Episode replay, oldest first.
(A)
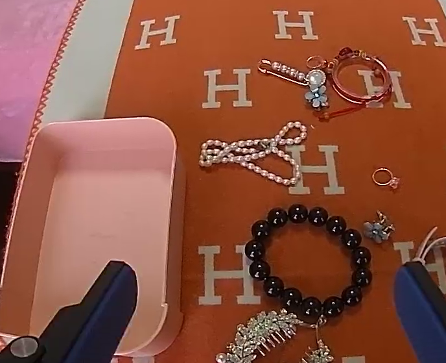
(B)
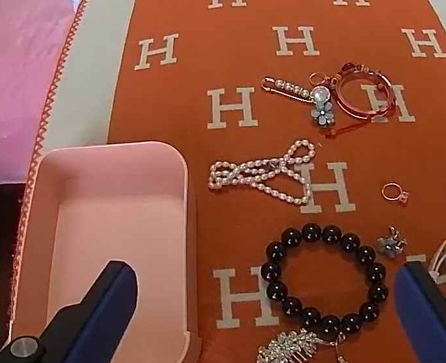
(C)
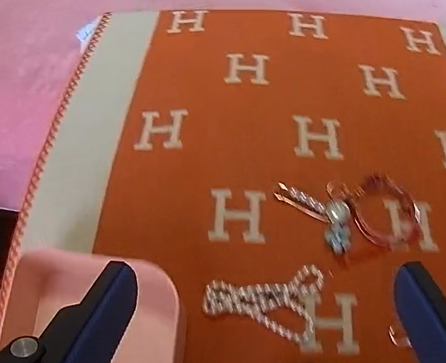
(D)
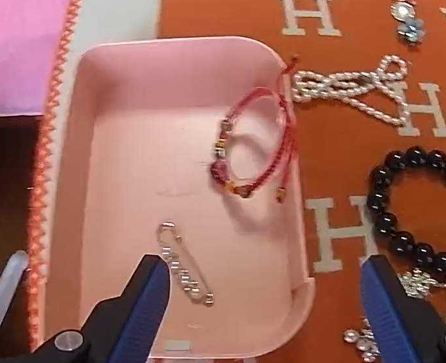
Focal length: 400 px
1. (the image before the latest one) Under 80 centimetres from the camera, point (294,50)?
Yes
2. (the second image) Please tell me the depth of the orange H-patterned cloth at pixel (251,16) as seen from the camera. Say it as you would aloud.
Forty-four centimetres
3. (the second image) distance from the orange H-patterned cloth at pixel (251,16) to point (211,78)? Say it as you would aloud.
Ten centimetres
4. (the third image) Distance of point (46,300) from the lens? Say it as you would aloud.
Thirty centimetres
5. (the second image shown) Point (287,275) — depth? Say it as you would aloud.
Thirty centimetres
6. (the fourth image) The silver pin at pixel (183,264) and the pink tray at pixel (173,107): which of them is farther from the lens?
The pink tray
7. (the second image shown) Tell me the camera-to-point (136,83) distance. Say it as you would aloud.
Forty centimetres
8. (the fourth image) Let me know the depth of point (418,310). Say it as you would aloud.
Nine centimetres
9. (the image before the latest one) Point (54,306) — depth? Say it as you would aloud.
Thirty centimetres
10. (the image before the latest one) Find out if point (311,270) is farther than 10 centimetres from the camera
Yes
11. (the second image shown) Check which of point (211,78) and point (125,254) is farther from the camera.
Point (211,78)
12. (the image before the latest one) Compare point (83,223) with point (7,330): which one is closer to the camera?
Point (7,330)
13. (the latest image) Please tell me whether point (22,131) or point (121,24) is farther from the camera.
Point (22,131)
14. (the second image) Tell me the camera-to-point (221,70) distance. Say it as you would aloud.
Forty centimetres
